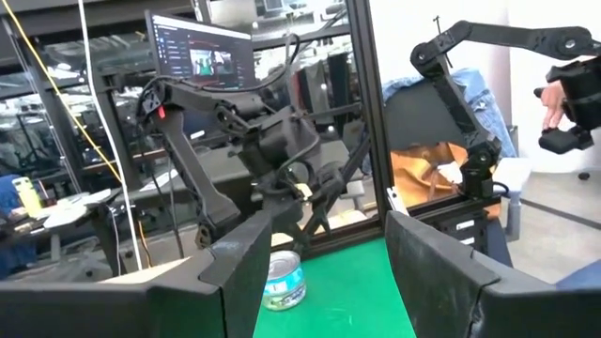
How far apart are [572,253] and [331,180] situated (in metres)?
1.80

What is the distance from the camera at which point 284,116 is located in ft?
1.45

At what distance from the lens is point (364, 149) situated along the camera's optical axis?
601mm

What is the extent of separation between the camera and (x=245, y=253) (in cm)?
7.2

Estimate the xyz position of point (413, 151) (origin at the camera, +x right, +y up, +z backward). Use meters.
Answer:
(0.478, 0.088, -1.316)

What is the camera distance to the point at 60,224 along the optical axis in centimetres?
153.7

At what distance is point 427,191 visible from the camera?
119.8cm

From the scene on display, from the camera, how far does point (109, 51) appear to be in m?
2.96

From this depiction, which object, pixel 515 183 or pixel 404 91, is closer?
pixel 515 183

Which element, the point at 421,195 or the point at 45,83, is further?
the point at 45,83

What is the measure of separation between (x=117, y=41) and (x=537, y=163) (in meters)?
4.06

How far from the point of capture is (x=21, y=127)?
9.375 feet

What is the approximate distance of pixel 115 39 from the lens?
115.85 inches

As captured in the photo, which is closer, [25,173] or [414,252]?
[414,252]

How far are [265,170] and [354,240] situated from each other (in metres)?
0.29

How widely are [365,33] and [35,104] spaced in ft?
11.41

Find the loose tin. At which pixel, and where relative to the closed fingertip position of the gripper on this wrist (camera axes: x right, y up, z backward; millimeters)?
[281,281], offset (-45, -157, -380)

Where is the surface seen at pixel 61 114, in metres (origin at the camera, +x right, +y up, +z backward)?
(-2.243, 0.538, -2.793)
